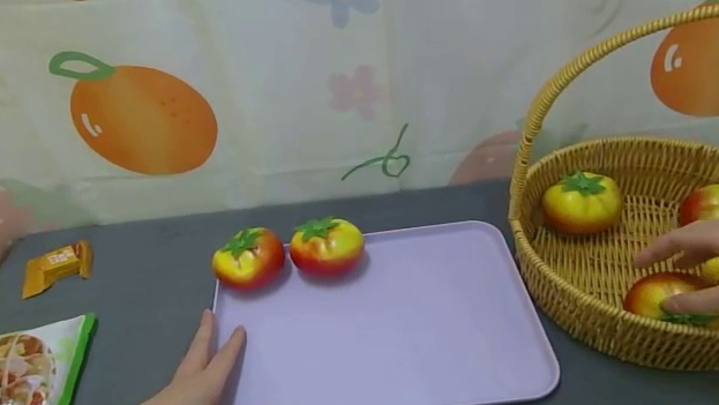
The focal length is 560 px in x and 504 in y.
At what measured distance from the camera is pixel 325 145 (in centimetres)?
62.1

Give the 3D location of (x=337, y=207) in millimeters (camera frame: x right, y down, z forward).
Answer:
(-28, 7, 704)

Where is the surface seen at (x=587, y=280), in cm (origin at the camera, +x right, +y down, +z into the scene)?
(21.6, 8.2, 54.5)

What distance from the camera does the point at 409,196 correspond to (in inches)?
27.37

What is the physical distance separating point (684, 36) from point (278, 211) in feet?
1.618

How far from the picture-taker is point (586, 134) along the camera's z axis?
2.084 ft

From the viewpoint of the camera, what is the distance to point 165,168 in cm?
63.8

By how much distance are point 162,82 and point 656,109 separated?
0.527 meters

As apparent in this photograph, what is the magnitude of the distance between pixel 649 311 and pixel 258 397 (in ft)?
1.075

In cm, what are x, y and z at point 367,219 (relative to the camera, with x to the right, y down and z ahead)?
(0.9, 2.3, 71.4)

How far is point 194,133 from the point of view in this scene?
59.8cm

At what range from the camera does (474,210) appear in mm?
714

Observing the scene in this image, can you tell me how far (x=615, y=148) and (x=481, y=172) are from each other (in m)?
0.148

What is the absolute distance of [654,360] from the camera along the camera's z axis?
0.466 m

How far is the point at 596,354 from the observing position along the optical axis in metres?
0.489

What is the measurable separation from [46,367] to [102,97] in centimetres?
29.5

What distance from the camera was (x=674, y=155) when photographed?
22.87 inches

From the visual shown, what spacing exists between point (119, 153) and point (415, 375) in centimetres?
41.4
